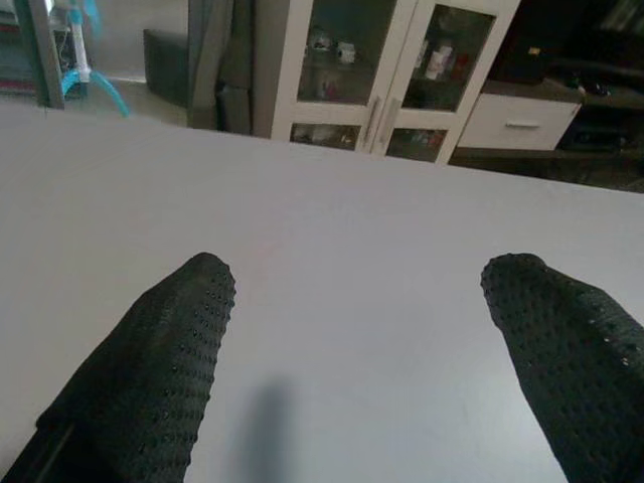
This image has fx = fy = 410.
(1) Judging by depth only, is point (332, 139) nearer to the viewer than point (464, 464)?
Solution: nope
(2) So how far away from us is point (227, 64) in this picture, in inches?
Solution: 46.0 inches
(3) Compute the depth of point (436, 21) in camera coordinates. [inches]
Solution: 43.9 inches
